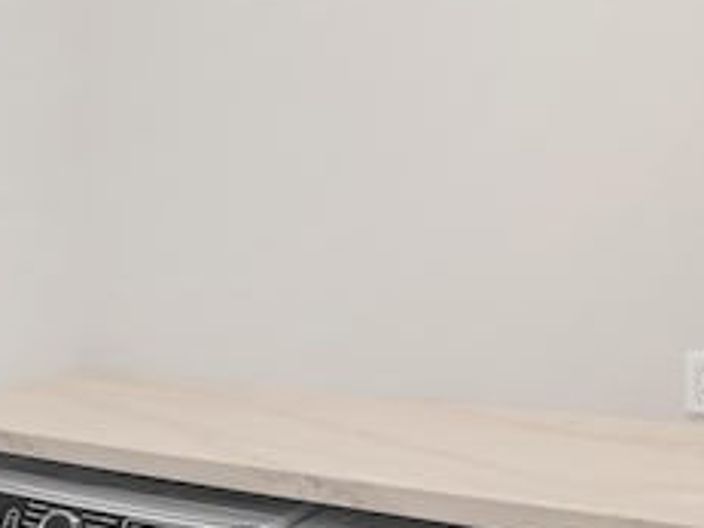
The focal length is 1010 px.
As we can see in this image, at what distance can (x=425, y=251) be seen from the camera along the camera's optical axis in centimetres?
193

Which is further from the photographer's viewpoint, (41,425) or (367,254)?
(367,254)

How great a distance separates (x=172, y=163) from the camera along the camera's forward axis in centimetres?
210

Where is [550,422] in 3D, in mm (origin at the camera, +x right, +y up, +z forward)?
(316, -263, 1779)

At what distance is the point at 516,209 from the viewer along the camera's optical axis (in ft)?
6.15

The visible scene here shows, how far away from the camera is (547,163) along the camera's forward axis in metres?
1.86

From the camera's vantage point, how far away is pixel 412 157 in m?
1.94

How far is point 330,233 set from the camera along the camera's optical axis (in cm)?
199

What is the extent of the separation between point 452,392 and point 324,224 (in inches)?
15.6

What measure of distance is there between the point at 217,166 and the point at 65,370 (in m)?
0.54

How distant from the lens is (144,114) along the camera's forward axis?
6.94 feet

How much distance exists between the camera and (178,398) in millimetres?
1914

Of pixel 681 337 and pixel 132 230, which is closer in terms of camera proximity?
pixel 681 337

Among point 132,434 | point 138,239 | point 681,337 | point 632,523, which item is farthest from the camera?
point 138,239

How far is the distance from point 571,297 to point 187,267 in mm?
752

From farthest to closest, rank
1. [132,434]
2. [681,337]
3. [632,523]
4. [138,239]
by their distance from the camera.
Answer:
[138,239], [681,337], [132,434], [632,523]

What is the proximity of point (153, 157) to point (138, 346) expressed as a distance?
0.41 meters

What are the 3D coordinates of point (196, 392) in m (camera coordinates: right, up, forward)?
(-0.31, -0.26, 2.01)

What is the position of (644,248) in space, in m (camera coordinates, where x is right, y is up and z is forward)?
(0.47, 0.03, 1.80)

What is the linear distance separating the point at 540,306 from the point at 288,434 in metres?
0.53

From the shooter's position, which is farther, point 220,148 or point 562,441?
point 220,148

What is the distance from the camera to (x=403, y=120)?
1942 mm

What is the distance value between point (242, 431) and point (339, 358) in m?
0.41
